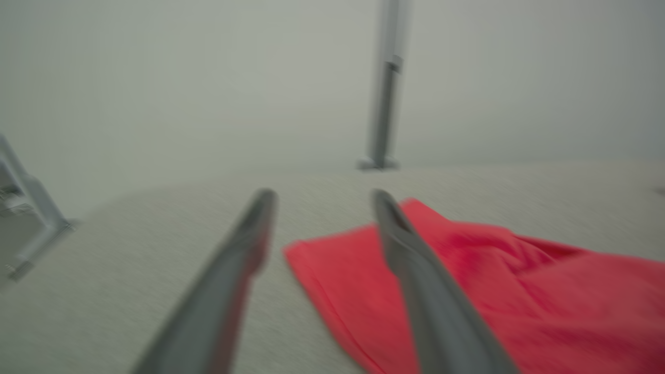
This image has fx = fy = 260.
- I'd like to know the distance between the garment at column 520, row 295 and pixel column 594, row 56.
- 80.8 centimeters.
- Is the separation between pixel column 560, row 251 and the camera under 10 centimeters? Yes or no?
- No.
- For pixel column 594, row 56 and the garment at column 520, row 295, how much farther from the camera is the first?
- 44.9 centimeters.
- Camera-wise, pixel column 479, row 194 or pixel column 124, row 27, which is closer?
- Pixel column 479, row 194.
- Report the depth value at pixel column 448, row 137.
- 69.8 centimeters.
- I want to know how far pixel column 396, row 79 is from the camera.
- 60.9 centimeters.
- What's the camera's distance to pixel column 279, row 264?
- 24.0 centimeters.
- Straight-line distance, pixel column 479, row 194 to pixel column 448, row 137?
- 40.9 centimeters.
